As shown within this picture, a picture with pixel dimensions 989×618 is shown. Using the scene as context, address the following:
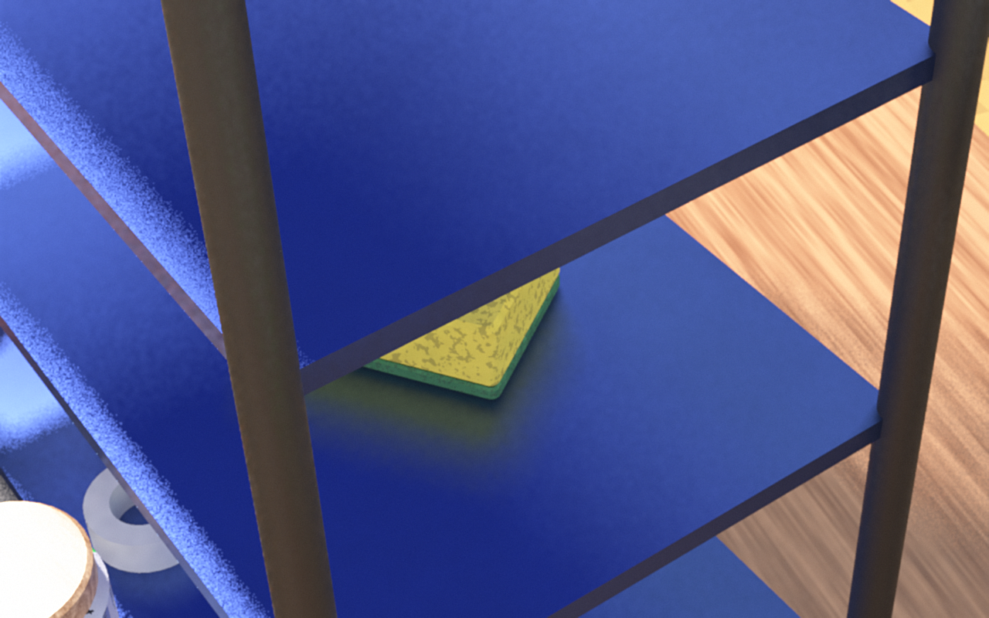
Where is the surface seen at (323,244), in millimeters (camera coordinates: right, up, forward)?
(-48, 18, 540)

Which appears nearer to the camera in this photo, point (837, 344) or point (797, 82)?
point (797, 82)

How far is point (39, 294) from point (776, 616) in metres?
0.34

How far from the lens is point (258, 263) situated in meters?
0.46

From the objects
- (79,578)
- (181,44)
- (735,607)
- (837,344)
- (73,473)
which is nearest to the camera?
(181,44)

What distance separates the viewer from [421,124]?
57.9 cm

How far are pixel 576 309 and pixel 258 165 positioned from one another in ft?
1.06

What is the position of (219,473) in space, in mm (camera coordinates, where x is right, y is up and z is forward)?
(-100, -59, 699)

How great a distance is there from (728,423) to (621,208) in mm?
183

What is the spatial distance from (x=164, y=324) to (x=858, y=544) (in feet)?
0.94

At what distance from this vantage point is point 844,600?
863 millimetres

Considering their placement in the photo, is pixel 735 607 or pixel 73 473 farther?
pixel 73 473

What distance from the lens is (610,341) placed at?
29.18 inches

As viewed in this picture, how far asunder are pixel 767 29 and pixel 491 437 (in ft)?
0.62

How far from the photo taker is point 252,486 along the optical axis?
0.52 meters

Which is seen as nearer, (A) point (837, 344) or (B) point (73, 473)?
(B) point (73, 473)

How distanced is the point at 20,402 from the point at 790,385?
42.1 centimetres

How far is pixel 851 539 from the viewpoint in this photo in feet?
2.92

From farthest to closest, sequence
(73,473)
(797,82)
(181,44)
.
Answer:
1. (73,473)
2. (797,82)
3. (181,44)

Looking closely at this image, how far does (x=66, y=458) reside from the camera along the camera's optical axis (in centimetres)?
93.0

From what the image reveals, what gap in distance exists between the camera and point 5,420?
95.0 cm

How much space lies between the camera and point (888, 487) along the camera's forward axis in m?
0.73

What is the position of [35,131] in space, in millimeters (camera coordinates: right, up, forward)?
(-141, 54, 593)
